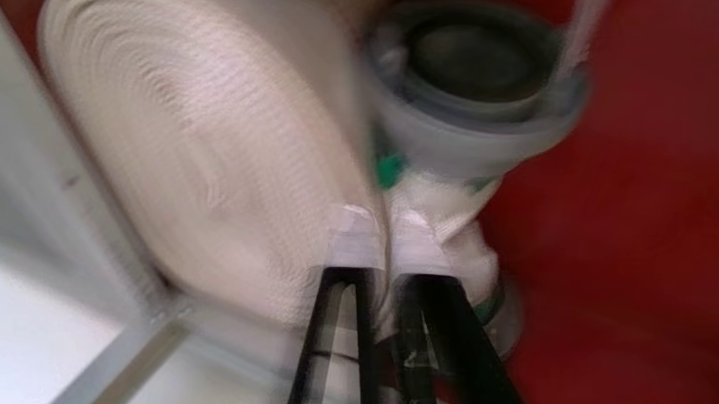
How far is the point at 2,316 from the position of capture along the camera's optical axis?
57.5cm

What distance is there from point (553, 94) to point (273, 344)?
27.1cm

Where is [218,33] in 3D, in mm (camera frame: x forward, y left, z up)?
(272, 63, 73)

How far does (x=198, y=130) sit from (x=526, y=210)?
0.24 m

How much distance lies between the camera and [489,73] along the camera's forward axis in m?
0.31

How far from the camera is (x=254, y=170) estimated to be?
1.071ft

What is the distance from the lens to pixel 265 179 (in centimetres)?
32.8

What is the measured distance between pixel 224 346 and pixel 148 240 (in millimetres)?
104

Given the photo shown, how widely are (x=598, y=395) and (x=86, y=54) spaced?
1.381 feet

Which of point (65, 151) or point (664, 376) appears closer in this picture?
point (65, 151)

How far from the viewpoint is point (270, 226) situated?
358 millimetres

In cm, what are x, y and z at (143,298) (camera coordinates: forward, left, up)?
(45.3, 16.5, -7.3)

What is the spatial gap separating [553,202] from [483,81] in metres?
0.15

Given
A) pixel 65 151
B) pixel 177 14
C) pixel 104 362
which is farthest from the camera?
pixel 104 362

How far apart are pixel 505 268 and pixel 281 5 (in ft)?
0.96

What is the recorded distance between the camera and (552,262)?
18.51 inches

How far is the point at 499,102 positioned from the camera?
292 millimetres

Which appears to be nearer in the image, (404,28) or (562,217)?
(404,28)

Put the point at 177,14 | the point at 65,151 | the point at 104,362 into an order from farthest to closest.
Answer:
the point at 104,362
the point at 65,151
the point at 177,14

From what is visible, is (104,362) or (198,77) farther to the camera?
(104,362)

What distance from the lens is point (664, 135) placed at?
350 millimetres

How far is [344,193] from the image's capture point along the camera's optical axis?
0.32 metres

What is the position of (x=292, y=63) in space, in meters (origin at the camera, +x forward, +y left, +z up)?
(0.287, 0.032, 0.063)
